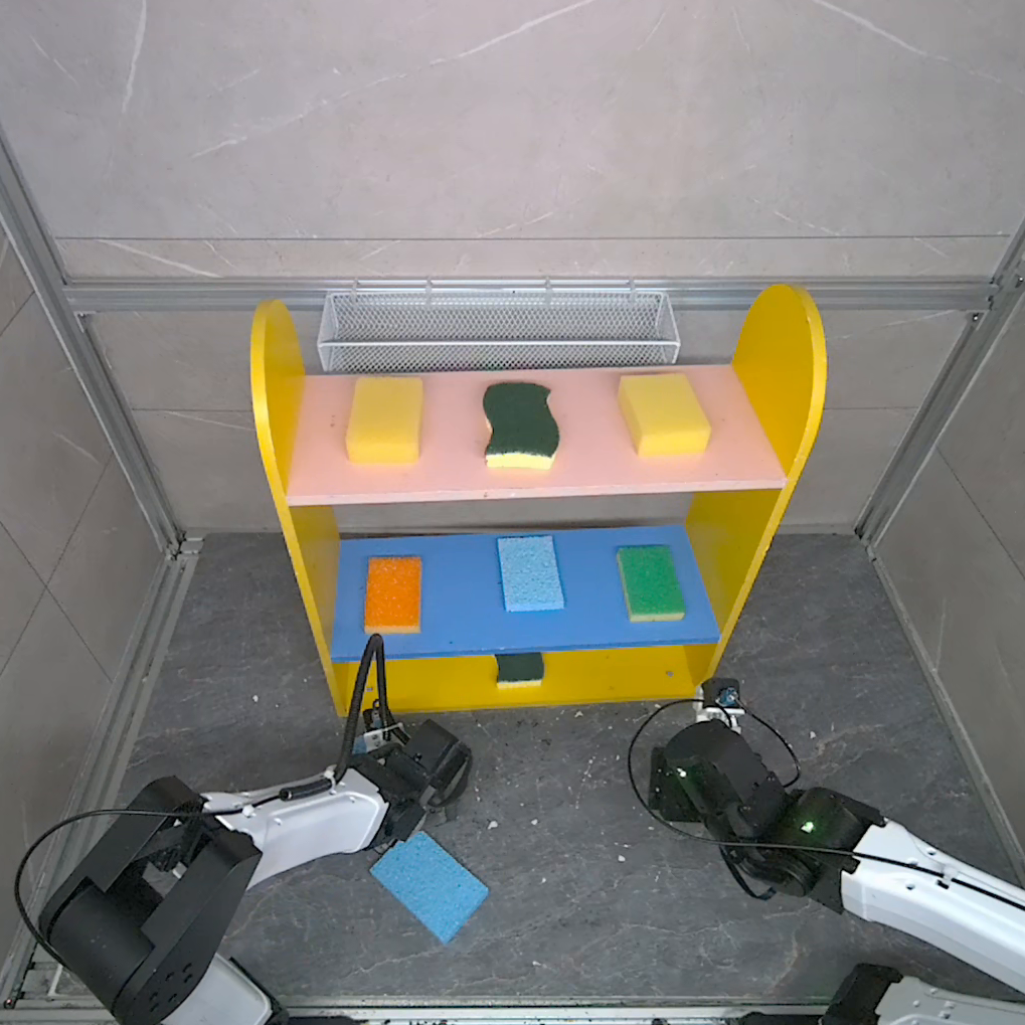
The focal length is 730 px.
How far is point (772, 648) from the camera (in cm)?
108.8
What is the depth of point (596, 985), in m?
0.798
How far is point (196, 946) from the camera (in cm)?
45.5
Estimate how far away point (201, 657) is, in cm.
108.0
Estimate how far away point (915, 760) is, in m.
0.975
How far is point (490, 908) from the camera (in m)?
0.847
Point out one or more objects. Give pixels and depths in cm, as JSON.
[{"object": "orange sponge", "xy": [393, 585], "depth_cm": 94.7}, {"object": "bright green sponge", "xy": [652, 588], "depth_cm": 94.4}, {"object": "yellow shelf with coloured boards", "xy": [531, 538], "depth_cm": 100.8}]
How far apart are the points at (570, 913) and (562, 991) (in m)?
0.082
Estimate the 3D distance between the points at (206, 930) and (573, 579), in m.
0.629
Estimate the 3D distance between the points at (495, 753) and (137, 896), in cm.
55.8
